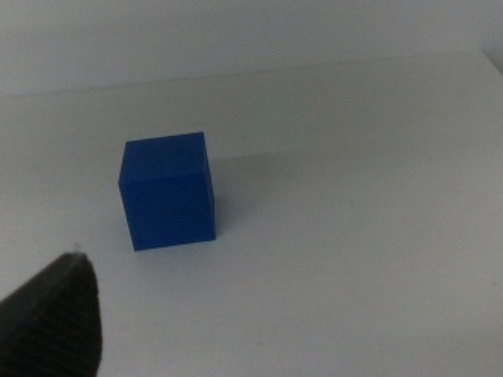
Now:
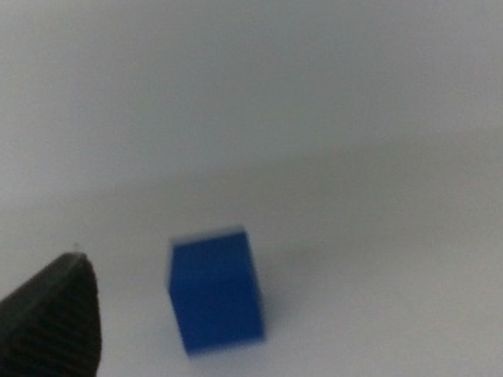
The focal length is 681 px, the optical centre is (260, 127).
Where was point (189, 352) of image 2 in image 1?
[136, 245]
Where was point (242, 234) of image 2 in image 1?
[199, 137]
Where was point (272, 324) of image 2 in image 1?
[223, 226]
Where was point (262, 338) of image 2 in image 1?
[212, 238]
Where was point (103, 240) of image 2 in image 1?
[57, 136]
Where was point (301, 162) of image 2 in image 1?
[265, 69]
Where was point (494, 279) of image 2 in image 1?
[447, 193]
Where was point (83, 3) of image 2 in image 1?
out of view
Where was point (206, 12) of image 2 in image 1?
out of view
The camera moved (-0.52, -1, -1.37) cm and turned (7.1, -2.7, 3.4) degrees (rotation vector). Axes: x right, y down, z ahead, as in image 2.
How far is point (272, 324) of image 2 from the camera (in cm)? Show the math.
Match in image 1: (223, 226)
Lens distortion: small
Without the rotation = (223, 226) rotated by (-7.1, 2.7, -3.4) degrees = (263, 315)
Parallax in x = 263 - 272 = -9 px, too small to triangulate
Depth by eye ~ 43.9 cm
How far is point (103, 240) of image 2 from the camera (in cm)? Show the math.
Match in image 1: (57, 136)
Lens distortion: small
Without the rotation = (57, 136) rotated by (-7.1, 2.7, -3.4) degrees = (93, 231)
Parallax in x = 93 - 103 = -10 px
Pixels from centre = 93 - 260 = -167 px
Depth = (focal length * move right - pixels from centre * move ahead) / parallax = (681 * (-0.52) - (-167) * (-1.37)) / (-10) = (-354.12 - 228.79) / (-10) = -582.91 / (-10) = 58.3 cm
